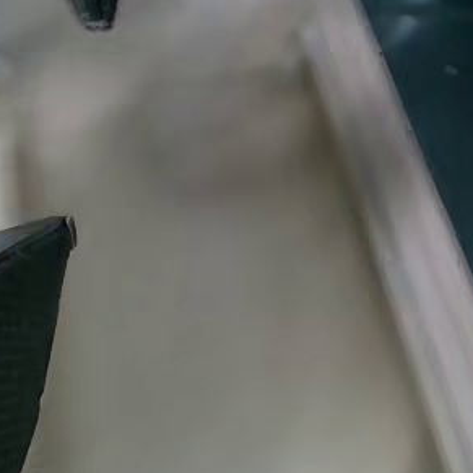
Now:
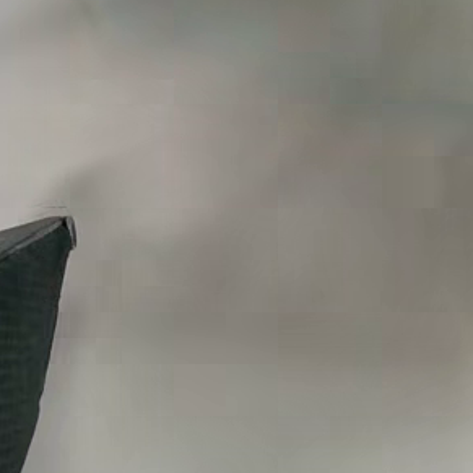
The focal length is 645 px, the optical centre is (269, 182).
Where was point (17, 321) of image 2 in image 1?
on the gripper
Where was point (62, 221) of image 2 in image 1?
on the gripper
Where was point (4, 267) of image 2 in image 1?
on the gripper
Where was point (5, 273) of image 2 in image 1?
on the gripper
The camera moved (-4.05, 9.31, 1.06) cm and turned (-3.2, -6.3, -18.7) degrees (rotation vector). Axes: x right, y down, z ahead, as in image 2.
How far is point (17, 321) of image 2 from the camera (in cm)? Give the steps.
Match in image 1: it moves with the camera, so can't triangulate
Depth by eye ≈ 7.9 cm
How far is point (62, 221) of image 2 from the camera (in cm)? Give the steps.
Match in image 1: it moves with the camera, so can't triangulate
Depth by eye ≈ 9.5 cm
